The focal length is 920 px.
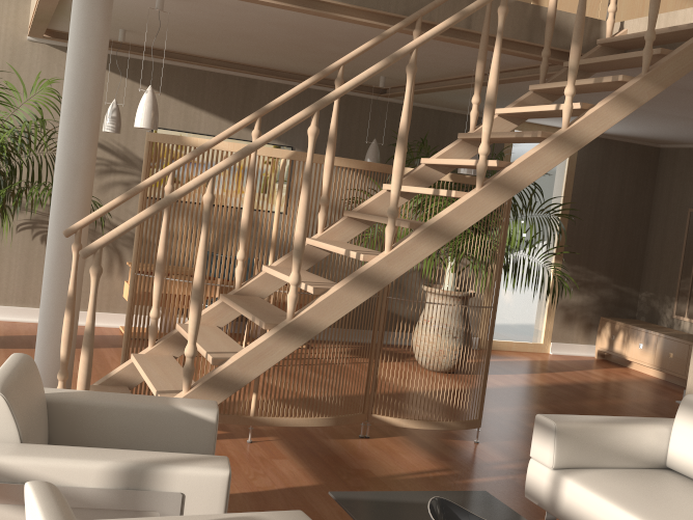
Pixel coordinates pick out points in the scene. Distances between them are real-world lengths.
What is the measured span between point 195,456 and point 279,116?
5.98m

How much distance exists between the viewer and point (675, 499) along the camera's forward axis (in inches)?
145

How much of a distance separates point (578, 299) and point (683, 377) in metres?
1.58

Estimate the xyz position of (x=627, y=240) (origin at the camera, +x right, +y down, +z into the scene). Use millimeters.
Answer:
(3096, -218, 10104)

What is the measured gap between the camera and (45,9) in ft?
20.1

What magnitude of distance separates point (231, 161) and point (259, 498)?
5.18ft

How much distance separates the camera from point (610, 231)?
10.0m

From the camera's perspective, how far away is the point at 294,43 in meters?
6.69

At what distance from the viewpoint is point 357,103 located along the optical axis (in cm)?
880

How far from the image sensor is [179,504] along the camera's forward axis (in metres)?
2.77

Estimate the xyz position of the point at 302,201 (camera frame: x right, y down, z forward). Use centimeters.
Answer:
(-19, -25, 397)

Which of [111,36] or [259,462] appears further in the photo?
[111,36]

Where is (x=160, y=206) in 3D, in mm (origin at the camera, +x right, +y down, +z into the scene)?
(-757, -220, 3752)

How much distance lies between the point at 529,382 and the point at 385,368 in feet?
4.27

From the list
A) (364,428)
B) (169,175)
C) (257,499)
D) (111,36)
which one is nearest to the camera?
(257,499)

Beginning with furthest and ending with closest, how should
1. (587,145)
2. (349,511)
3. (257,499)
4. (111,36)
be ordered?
(587,145)
(111,36)
(257,499)
(349,511)

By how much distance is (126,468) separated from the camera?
2.74 meters

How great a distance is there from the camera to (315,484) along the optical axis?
458 centimetres

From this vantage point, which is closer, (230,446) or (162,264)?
(162,264)

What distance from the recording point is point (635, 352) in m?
9.37

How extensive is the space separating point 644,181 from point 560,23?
16.5 ft

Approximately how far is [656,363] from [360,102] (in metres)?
3.88

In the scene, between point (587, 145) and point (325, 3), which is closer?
point (325, 3)
